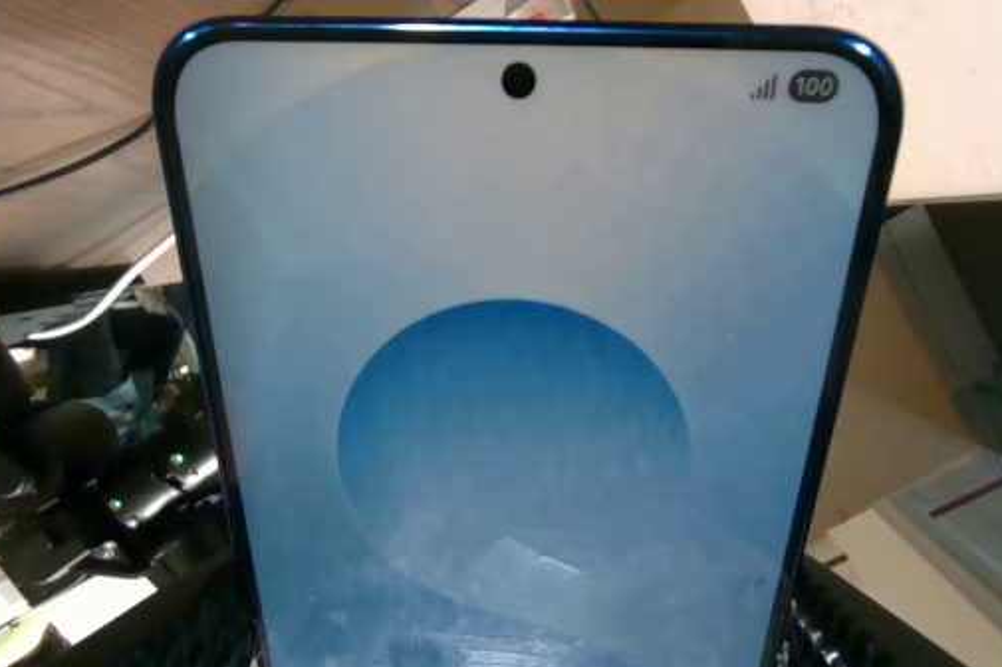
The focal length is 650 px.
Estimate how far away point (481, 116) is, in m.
0.066
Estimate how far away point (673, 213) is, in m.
0.069
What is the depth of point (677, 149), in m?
0.066
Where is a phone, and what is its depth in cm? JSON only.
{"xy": [526, 221], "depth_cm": 7.0}
